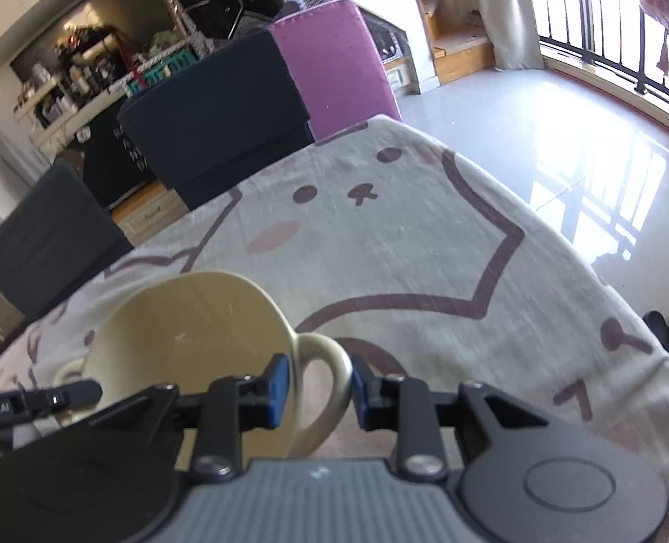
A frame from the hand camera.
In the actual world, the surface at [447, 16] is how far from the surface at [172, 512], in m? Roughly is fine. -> approx. 2.9 m
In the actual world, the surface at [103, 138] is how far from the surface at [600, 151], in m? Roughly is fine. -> approx. 2.4 m
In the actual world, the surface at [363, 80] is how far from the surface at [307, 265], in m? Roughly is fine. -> approx. 1.6 m
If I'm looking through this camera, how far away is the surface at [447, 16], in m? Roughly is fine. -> approx. 2.1 m
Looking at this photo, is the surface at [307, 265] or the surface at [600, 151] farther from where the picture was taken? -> the surface at [600, 151]
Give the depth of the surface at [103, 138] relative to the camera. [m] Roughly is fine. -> approx. 1.5 m
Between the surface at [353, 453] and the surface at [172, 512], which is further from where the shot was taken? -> the surface at [353, 453]
